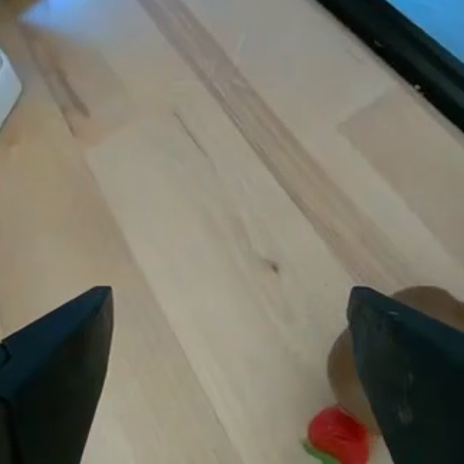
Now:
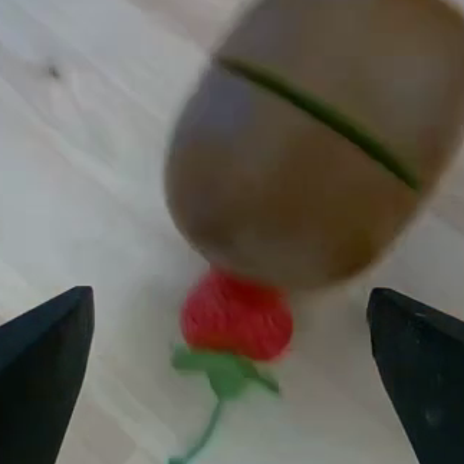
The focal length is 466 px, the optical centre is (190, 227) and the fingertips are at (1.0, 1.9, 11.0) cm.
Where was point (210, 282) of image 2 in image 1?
[332, 410]
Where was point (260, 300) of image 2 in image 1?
[356, 431]
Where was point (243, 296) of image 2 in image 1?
[348, 425]
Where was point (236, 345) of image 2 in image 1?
[335, 452]
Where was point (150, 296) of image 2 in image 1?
[294, 408]
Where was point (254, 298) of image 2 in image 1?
[353, 428]
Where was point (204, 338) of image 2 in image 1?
[319, 442]
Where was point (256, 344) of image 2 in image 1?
[350, 456]
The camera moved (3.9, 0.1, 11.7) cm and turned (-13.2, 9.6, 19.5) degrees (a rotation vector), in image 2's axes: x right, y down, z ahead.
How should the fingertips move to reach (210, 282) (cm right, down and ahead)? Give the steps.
In image 1: (332, 410)
Lens distortion: small
Without the rotation = (332, 410) rotated by (13.2, -9.6, -19.5) degrees = (277, 252)
Parallax in x = 277 − 210 = 67 px
Pixels from centre = 277 − 190 = 87 px
Depth = (focal length × move right − pixels from centre × move ahead) ÷ parallax = (466 × 3.9 − 87 × 11.7) ÷ 67 = (1817.4 − 1017.9) ÷ 67 = 799.5 ÷ 67 = 11.9 cm
Right of the camera = (x − centre x) × depth ÷ focal length = (210 − 190) × 11.9 ÷ 466 = 0.5 cm
Down from the camera = (y − centre y) × depth ÷ focal length = (282 − 227) × 11.9 ÷ 466 = 1.4 cm
From the fingertips = (right, down, depth) − fingertips = (0.5, 1.4, 11.9) − (1.0, 1.9, 11.0) = (-0.5, -0.5, 0.9) cm
Between the fingers? maybe
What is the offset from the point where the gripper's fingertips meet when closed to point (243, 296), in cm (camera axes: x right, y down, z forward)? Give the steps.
In image 1: (348, 425)
Lens distortion: small
Without the rotation = (348, 425) rotated by (13.2, -9.6, -19.5) degrees = (294, 259)
Parallax in x = 294 − 243 = 51 px
Pixels from centre = 294 − 190 = 104 px
Depth = (focal length × move right − pixels from centre × move ahead) ÷ parallax = (466 × 3.9 − 104 × 11.7) ÷ 51 = (1817.4 − 1216.8) ÷ 51 = 600.6 ÷ 51 = 11.8 cm
Right of the camera = (x − centre x) × depth ÷ focal length = (243 − 190) × 11.8 ÷ 466 = 1.3 cm
Down from the camera = (y − centre y) × depth ÷ focal length = (296 − 227) × 11.8 ÷ 466 = 1.7 cm
From the fingertips = (right, down, depth) − fingertips = (1.3, 1.7, 11.8) − (1.0, 1.9, 11.0) = (0.3, -0.2, 0.8) cm
Between the fingers? maybe
